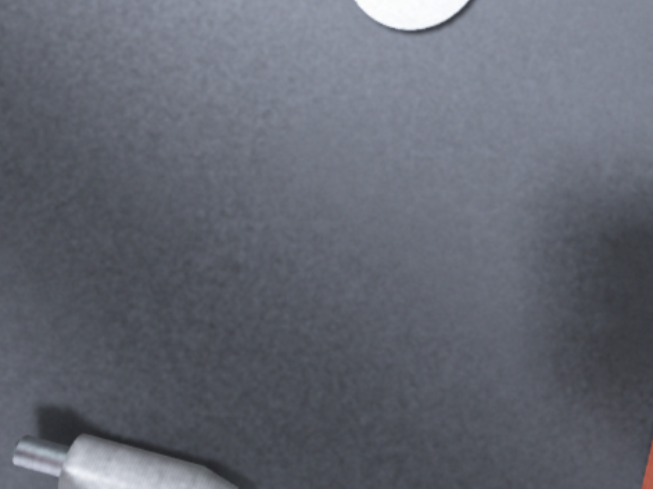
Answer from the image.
- Measure pixel (309, 456) to the plug at pixel (132, 481), straight line. A rough figure will do.
- Approx. 3 centimetres
- Please tell me the depth of pixel (264, 261) as seen from the camera. A rough figure will do.
- Approx. 11 centimetres
- Compute the depth of the plug at pixel (132, 481) in camera coordinates. A rough figure will do.
- Approx. 11 centimetres
- What's the distance from my viewpoint to pixel (420, 347)? A rough figure will do.
- Approx. 11 centimetres
